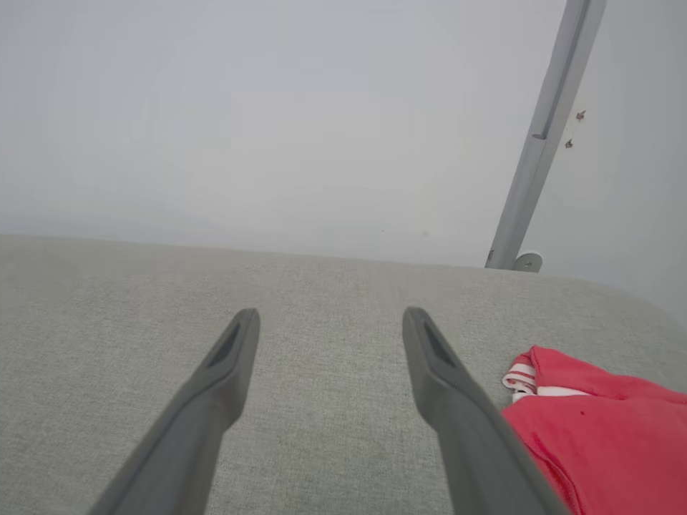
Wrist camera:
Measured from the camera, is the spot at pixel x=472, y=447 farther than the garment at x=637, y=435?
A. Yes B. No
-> B
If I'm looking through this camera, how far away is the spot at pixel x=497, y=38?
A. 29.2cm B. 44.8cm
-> B
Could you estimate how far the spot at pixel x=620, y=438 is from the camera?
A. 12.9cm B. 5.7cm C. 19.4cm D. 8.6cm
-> C
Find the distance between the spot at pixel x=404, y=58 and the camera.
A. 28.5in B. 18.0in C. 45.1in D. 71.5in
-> B
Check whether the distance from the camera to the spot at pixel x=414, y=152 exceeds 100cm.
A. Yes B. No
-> B
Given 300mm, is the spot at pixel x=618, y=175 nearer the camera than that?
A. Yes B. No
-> B
